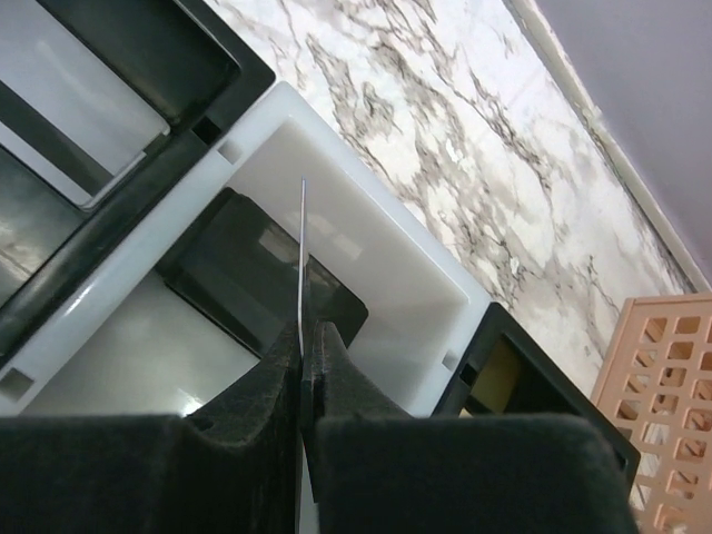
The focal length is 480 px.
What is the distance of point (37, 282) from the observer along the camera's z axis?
121 millimetres

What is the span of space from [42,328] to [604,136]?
0.420 m

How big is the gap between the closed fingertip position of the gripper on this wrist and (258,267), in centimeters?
8.8

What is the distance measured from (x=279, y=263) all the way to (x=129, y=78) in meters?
0.105

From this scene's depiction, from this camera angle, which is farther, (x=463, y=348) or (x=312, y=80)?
(x=312, y=80)

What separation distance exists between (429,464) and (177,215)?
0.128m

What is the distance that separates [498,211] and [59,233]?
256 millimetres

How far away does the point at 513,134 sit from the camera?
1.130ft

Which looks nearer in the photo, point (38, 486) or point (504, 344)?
point (38, 486)

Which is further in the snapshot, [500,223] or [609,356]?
[609,356]

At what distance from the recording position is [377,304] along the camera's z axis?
0.242 meters

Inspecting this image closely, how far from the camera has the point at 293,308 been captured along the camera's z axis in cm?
23.3

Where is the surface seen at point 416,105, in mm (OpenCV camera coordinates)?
(37, -100, 301)

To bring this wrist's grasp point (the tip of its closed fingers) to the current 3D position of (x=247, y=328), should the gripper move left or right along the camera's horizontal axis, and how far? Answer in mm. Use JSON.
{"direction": "left", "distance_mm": 36}

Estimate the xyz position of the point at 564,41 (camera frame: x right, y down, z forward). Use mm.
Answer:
(166, -180, 392)

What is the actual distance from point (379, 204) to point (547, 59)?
0.278m

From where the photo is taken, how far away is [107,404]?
19.2 centimetres

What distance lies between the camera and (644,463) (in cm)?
29.6

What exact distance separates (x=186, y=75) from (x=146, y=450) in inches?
8.18

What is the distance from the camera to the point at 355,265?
0.224 metres

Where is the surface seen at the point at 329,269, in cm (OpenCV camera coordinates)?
(-1.4, 0.1, 24.4)

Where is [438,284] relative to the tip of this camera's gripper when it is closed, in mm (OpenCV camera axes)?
(48, -12, 49)

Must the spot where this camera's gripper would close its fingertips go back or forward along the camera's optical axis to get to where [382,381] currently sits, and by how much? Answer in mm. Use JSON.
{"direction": "forward", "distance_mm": 54}

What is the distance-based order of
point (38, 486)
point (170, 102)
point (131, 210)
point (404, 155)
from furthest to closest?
1. point (404, 155)
2. point (170, 102)
3. point (131, 210)
4. point (38, 486)

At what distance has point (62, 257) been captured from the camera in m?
0.125

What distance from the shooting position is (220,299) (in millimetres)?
217

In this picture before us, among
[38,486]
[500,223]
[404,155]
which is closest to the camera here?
[38,486]
